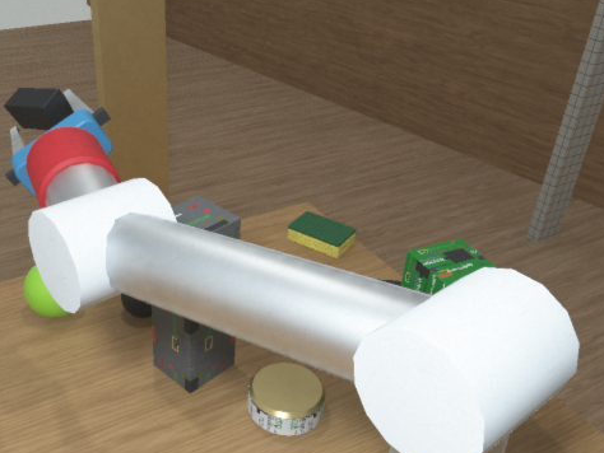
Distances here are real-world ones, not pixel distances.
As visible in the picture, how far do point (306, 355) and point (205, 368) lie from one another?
42.2 cm

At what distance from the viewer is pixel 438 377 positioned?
0.326m

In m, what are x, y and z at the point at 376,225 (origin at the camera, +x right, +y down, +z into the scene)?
(0.294, -0.001, 2.814)

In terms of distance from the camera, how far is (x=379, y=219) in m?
2.858

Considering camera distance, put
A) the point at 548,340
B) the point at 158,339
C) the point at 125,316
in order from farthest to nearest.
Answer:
the point at 125,316 > the point at 158,339 > the point at 548,340

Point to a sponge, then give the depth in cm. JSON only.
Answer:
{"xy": [321, 234], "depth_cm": 105.3}

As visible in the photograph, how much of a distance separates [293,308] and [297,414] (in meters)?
0.375

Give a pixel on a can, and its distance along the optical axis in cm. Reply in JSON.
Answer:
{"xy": [286, 398], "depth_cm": 74.4}

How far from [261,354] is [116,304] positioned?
8.40 inches

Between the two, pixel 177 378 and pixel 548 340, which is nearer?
pixel 548 340

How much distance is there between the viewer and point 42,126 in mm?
662

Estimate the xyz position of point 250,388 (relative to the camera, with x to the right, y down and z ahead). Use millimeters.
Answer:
(-57, 179, 755)

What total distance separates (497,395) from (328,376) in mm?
522

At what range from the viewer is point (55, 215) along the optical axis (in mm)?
454

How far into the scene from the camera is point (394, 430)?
0.361 meters

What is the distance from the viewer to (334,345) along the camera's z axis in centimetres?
37.4

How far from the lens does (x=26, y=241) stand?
2.505 meters

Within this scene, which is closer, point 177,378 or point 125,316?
point 177,378

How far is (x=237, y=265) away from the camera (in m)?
0.413

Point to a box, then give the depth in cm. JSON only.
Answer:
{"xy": [38, 107], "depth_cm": 63.4}
